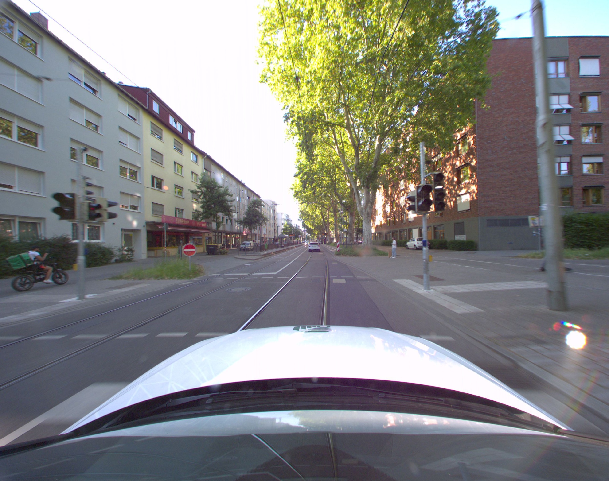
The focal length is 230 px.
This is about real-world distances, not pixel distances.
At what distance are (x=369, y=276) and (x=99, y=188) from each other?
2151 centimetres

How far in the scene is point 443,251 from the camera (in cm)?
2308

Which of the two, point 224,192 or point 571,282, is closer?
point 571,282

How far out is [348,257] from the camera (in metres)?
19.4

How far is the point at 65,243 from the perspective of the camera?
13.8 metres

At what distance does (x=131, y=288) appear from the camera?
8.24 m

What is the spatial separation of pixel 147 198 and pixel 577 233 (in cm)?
3461

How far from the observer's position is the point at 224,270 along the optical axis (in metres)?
12.7

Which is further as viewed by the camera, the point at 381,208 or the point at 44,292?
the point at 381,208

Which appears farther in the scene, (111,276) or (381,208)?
(381,208)

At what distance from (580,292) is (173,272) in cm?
1475

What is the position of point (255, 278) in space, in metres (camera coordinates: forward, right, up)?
(9.55, -2.25, -1.64)

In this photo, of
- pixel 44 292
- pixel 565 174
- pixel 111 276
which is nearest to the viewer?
pixel 44 292

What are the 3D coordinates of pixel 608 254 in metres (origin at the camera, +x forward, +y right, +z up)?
(11.84, 15.56, -0.79)

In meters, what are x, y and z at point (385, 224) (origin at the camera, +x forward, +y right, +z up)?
(51.50, 17.34, 3.25)

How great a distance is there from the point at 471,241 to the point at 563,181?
10.6 metres

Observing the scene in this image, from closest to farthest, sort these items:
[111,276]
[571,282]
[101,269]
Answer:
[571,282] < [111,276] < [101,269]

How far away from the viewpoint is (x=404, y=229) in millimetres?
41173

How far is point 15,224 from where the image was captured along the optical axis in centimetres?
1300

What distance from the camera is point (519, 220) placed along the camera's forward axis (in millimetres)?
22301

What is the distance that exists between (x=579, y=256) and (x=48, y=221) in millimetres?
31127

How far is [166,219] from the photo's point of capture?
24730mm

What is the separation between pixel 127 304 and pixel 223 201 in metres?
23.7
